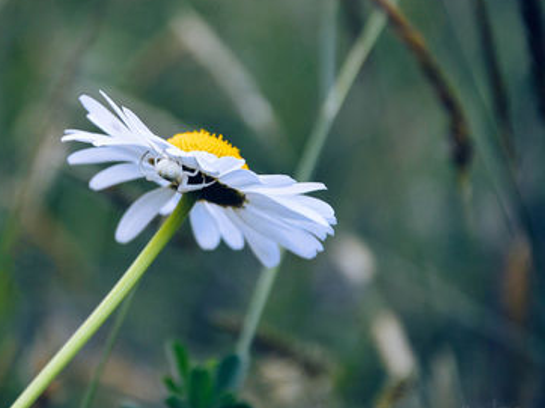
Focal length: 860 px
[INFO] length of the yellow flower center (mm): 15
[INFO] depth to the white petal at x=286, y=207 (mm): 148
